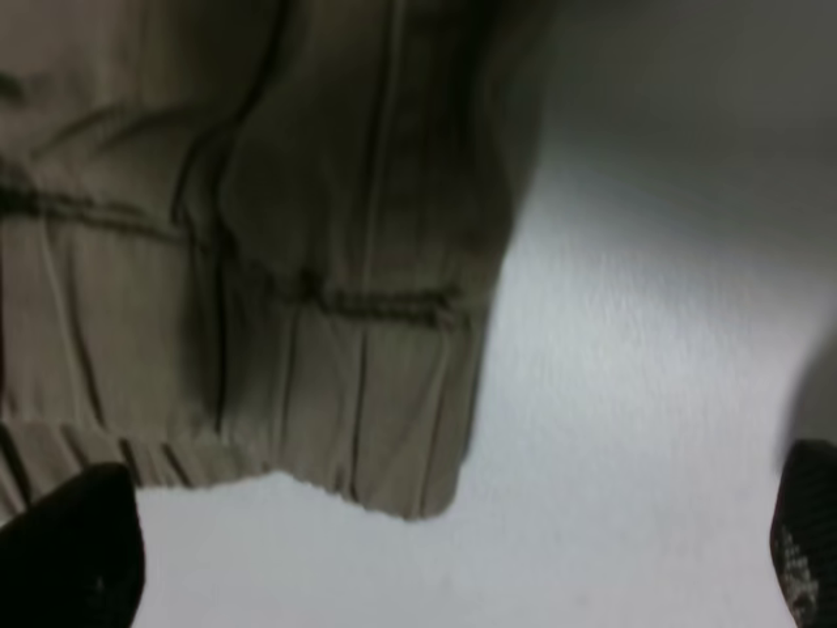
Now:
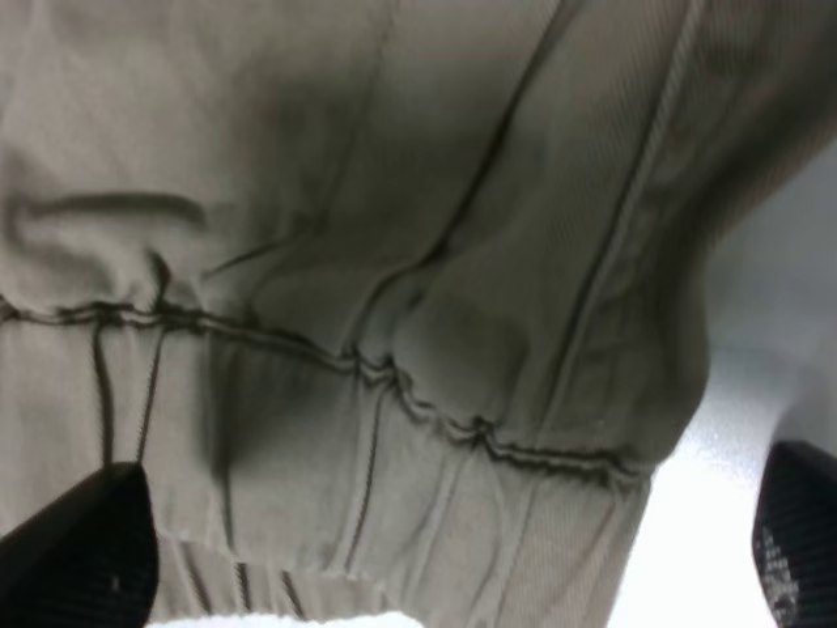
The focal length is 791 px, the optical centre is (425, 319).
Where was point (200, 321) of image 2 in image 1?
[36, 201]
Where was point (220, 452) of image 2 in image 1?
[74, 335]
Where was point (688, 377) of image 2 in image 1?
[498, 213]
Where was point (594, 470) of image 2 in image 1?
[422, 312]
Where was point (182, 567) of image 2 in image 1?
[66, 450]
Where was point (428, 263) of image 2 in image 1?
[240, 120]
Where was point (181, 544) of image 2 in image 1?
[61, 430]
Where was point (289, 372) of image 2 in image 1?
[128, 246]
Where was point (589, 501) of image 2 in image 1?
[419, 343]
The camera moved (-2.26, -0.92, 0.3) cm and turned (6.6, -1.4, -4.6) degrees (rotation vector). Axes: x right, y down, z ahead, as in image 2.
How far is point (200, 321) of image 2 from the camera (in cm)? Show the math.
In image 1: (36, 201)
Lens distortion: small
With the camera's turn undone = (36, 201) rotated by (-6.6, 1.4, 4.6) degrees = (71, 264)
Disparity in x = 71 - 200 = -129 px
Pixels from centre = 71 - 425 = -354 px
Depth = (focal length * move right - pixels from centre * move ahead) / disparity = (791 * (-2.26) - (-354) * 0.3) / (-129) = (-1787.66 - (-106.2)) / (-129) = -1681.46 / (-129) = 13.0 cm
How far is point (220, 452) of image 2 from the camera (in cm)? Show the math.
In image 1: (74, 335)
Lens distortion: small
With the camera's turn undone = (74, 335) rotated by (-6.6, 1.4, 4.6) degrees = (91, 399)
Disparity in x = 91 - 220 = -129 px
Pixels from centre = 91 - 425 = -334 px
Depth = (focal length * move right - pixels from centre * move ahead) / disparity = (791 * (-2.26) - (-334) * 0.3) / (-129) = (-1787.66 - (-100.2)) / (-129) = -1687.46 / (-129) = 13.1 cm
